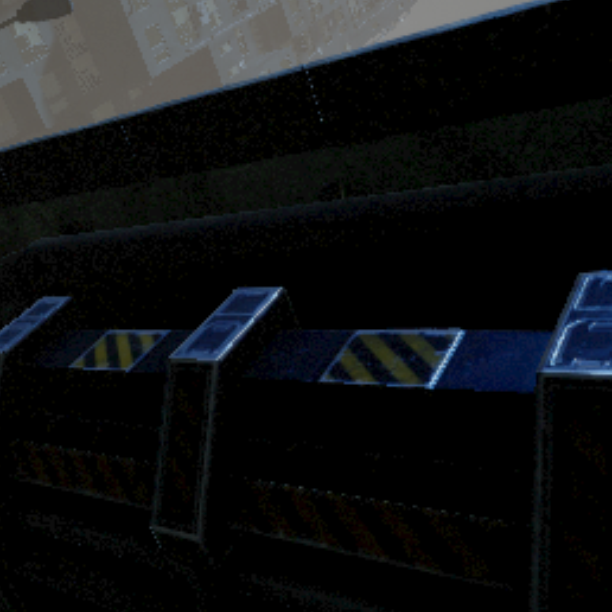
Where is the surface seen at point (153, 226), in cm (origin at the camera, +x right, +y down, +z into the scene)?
(-84, -44, 403)

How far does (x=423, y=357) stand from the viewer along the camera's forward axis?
2.65m

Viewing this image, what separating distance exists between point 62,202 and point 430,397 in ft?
10.5

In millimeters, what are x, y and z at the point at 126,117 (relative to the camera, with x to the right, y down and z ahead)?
(-1007, -1061, 4113)

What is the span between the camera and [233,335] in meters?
2.91

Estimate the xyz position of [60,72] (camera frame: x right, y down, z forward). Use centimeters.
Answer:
(-1345, -1288, 3959)

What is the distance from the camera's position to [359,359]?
9.03ft

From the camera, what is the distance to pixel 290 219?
3464 mm

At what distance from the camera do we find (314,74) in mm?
3598

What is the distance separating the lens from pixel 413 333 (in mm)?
2800

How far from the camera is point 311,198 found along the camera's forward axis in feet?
13.1

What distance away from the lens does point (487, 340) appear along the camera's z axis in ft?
8.64

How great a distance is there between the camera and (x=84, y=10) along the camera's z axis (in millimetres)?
40887

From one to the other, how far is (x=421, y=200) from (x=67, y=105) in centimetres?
4086

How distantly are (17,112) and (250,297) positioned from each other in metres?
40.3
